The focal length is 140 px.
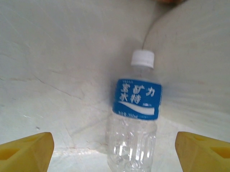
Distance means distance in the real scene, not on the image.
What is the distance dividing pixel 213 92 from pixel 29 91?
0.20m

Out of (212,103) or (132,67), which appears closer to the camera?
(212,103)

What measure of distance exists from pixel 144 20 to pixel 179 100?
146mm

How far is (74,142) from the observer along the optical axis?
0.19 m

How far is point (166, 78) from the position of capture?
0.18m

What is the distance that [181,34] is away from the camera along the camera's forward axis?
6.60 inches

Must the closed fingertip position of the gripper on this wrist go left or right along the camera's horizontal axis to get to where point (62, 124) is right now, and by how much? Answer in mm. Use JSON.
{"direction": "left", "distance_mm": 66}

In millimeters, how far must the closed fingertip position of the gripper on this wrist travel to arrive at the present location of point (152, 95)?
89

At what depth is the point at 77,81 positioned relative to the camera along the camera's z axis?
18.8 centimetres

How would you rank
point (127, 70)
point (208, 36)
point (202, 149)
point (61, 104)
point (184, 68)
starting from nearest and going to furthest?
point (202, 149) → point (208, 36) → point (184, 68) → point (61, 104) → point (127, 70)

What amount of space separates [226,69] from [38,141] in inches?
5.89

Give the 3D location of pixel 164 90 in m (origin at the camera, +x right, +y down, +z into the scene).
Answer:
(0.072, 0.006, 0.196)

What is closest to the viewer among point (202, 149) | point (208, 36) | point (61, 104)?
point (202, 149)

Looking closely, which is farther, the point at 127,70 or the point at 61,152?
the point at 127,70

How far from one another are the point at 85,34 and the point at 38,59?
69mm

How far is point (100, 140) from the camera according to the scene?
207 millimetres

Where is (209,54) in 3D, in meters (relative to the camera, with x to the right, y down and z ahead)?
(0.090, -0.030, 0.130)

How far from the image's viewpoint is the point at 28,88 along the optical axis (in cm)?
16.2

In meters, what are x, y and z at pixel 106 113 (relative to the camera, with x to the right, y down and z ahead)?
(-0.009, 0.041, 0.210)

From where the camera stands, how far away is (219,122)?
5.75 inches

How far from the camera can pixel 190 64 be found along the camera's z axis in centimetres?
14.9

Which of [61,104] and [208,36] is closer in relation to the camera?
[208,36]

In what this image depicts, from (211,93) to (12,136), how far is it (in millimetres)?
215

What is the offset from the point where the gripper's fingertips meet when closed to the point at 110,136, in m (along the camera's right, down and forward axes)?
(-0.004, 0.041, 0.122)

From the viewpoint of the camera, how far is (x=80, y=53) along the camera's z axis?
18.9 centimetres

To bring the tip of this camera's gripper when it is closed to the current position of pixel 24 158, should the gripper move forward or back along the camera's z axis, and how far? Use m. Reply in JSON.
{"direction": "back", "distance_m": 0.028}

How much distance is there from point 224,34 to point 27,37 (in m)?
0.20
